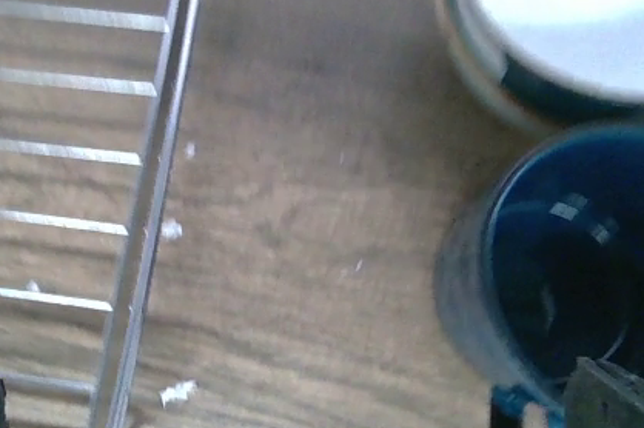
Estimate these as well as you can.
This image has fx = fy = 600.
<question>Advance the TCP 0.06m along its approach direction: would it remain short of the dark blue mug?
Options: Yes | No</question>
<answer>Yes</answer>
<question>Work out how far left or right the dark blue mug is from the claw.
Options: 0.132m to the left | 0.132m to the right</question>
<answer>0.132m to the right</answer>
